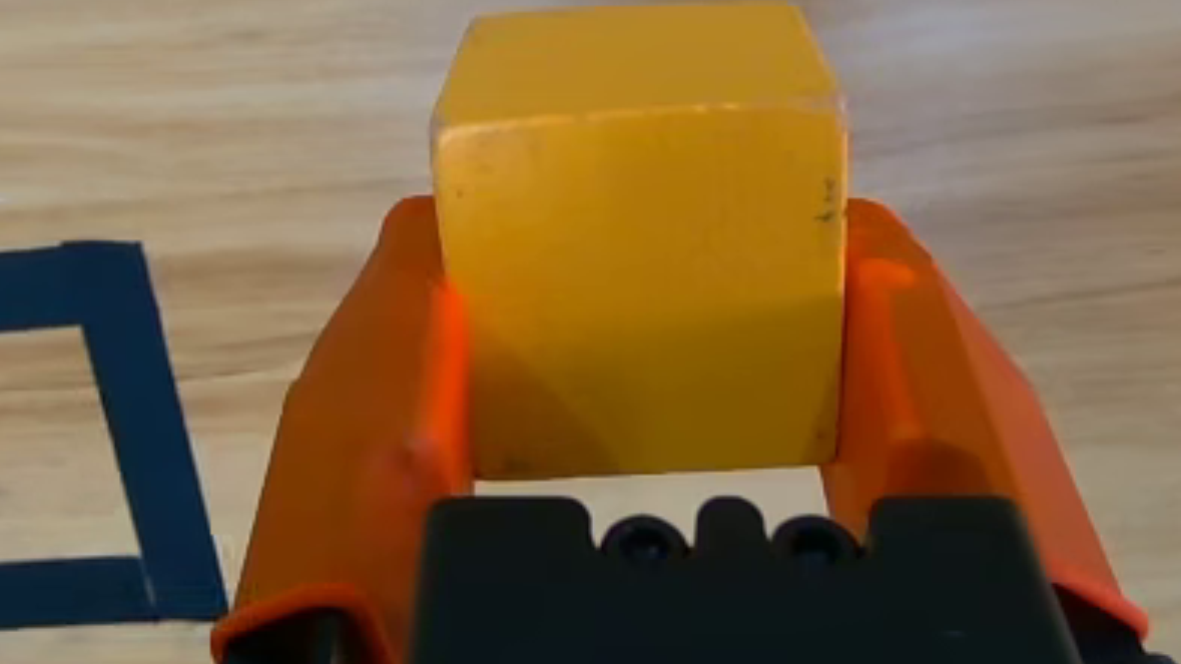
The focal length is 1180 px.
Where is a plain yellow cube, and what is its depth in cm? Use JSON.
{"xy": [638, 157], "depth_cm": 11.6}
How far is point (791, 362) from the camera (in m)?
0.124
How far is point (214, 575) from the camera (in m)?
0.290
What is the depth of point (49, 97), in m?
0.257
